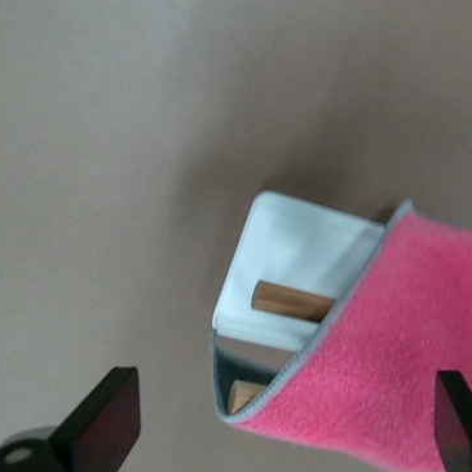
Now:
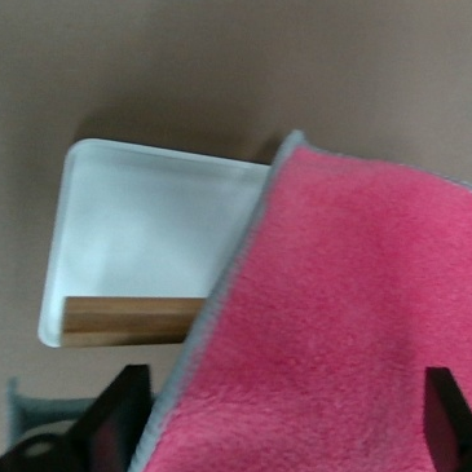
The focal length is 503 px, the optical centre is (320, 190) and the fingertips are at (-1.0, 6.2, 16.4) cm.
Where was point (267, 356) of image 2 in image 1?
[373, 336]
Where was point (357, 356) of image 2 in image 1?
[432, 354]
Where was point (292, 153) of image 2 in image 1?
[404, 215]
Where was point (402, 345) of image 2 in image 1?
[466, 360]
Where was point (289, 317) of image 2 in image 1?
[389, 317]
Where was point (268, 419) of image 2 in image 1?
[370, 378]
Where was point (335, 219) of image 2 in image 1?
[428, 262]
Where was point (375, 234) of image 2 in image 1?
[455, 278]
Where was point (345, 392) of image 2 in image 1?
[421, 373]
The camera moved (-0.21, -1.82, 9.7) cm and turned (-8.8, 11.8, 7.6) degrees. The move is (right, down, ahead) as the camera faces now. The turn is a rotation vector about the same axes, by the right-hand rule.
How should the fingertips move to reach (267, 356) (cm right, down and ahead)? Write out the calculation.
In image 1: (373, 336)
Lens distortion: small
Without the rotation = (373, 336) rotated by (8.8, -11.8, -7.6) degrees = (282, 254)
Parallax in y = 254 - 356 = -102 px
Pixels from centre = 254 - 190 = 64 px
Depth = (focal length * move down - pixels from centre * move ahead) / parallax = (503 * (-1.82) - 64 * 9.7) / (-102) = (-915.46 - 620.8) / (-102) = -1536.26 / (-102) = 15.1 cm
Right of the camera = (x - centre x) * depth / focal length = (267 - 320) * 15.1 / 503 = -1.6 cm
Down from the camera = (y - centre y) * depth / focal length = (356 - 190) * 15.1 / 503 = 5.0 cm
From the fingertips = (right, down, depth) - fingertips = (-1.6, 5.0, 15.1) - (-1.0, 6.2, 16.4) = (-0.6, -1.2, -1.3) cm
Would closing now pinch that exact spot? maybe
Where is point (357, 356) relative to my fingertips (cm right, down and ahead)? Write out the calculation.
In image 1: (432, 354)
Lens distortion: small
Without the rotation = (432, 354) rotated by (8.8, -11.8, -7.6) degrees = (339, 260)
Parallax in y = 260 - 356 = -96 px
Pixels from centre = 260 - 190 = 70 px
Depth = (focal length * move down - pixels from centre * move ahead) / parallax = (503 * (-1.82) - 70 * 9.7) / (-96) = (-915.46 - 679) / (-96) = -1594.46 / (-96) = 16.6 cm
Right of the camera = (x - centre x) * depth / focal length = (357 - 320) * 16.6 / 503 = 1.2 cm
Down from the camera = (y - centre y) * depth / focal length = (356 - 190) * 16.6 / 503 = 5.5 cm
From the fingertips = (right, down, depth) - fingertips = (1.2, 5.5, 16.6) - (-1.0, 6.2, 16.4) = (2.2, -0.7, 0.2) cm
Would closing now pinch that exact spot? maybe
